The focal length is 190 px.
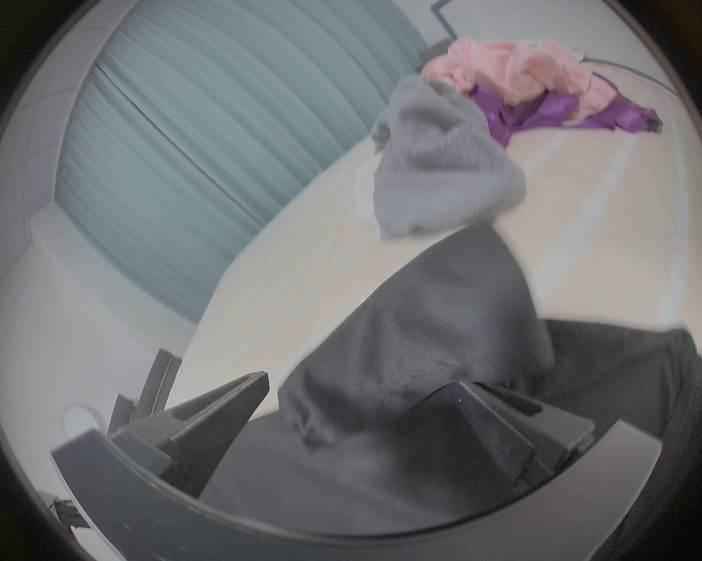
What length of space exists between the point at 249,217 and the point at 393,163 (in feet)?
4.58

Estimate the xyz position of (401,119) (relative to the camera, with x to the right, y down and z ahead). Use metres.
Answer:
(0.043, -0.135, 0.127)

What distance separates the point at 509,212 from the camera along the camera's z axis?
11.1 centimetres

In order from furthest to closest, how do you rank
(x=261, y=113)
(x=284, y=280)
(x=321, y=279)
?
1. (x=261, y=113)
2. (x=284, y=280)
3. (x=321, y=279)

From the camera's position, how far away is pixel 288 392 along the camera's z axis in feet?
0.43

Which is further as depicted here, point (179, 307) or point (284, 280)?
point (179, 307)

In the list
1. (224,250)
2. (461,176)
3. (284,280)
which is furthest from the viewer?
(224,250)

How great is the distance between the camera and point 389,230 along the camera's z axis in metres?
0.16

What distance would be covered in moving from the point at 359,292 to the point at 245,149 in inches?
53.77

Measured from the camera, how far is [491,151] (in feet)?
0.33

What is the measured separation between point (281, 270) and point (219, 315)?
0.34m

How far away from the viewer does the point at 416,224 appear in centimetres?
13.9

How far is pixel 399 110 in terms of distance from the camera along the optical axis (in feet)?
0.40

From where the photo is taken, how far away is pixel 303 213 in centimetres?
52.1

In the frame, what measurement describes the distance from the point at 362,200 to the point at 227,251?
61.10 inches

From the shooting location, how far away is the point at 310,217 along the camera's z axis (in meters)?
0.43

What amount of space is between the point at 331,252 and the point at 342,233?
0.114 ft

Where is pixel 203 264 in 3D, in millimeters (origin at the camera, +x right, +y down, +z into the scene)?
(-1305, -138, 1422)

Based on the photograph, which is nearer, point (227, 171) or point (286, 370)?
point (286, 370)

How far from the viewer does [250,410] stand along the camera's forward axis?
69 millimetres

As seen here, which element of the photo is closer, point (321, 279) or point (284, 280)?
point (321, 279)

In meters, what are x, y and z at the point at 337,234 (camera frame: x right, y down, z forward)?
(-0.018, -0.065, 0.266)

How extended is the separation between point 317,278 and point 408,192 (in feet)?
0.46
